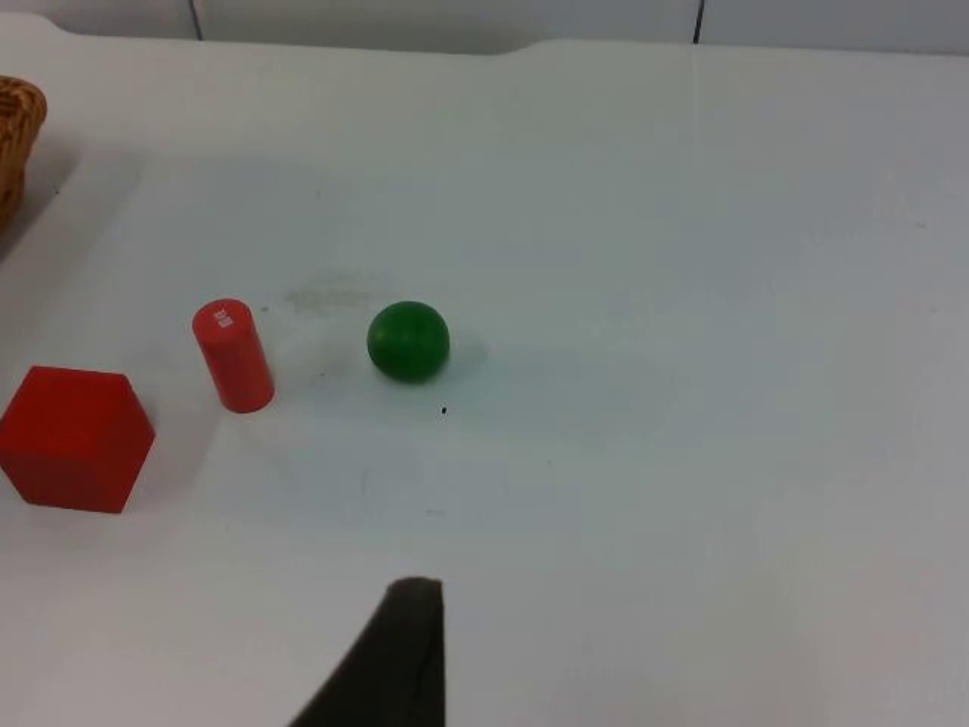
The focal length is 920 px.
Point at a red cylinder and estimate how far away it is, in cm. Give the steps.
Position in the image: (235, 356)
Opposite edges: (208, 364), (262, 347)
Span in the image = √((262 − 208)² + (364 − 347)²) = 57 px
Physical span ≈ 2.8 cm
Depth = focal length × physical span ÷ span in the image = 920 × 2.8 ÷ 57 = 45.2 cm
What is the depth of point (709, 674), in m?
0.401
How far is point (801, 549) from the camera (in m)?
0.441
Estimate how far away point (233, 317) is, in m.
0.458
